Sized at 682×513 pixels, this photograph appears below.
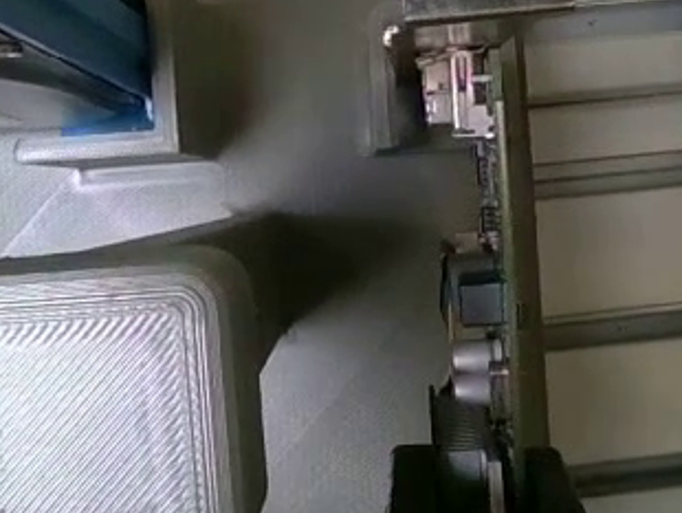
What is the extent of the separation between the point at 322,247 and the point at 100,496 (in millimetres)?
143

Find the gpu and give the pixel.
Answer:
(485,223)

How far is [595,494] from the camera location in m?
0.222

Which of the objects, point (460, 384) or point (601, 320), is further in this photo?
point (601, 320)

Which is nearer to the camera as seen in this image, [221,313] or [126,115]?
[221,313]

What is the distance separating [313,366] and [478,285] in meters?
0.087

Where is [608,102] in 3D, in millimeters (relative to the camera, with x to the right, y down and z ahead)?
(69, -40, 216)

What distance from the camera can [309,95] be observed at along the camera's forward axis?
0.214 metres

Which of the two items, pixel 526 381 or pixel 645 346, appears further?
pixel 645 346

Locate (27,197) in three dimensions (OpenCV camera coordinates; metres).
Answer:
(-0.076, -0.015, 0.217)

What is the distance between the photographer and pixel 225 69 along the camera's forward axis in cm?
21.4

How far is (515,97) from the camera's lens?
13.9 cm

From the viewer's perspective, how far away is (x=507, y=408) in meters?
0.142

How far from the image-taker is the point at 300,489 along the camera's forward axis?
0.220 metres

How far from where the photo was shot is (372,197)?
0.706 ft

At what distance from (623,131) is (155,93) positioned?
11.7 cm

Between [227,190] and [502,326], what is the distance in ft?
0.320

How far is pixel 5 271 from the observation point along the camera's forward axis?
0.077 meters
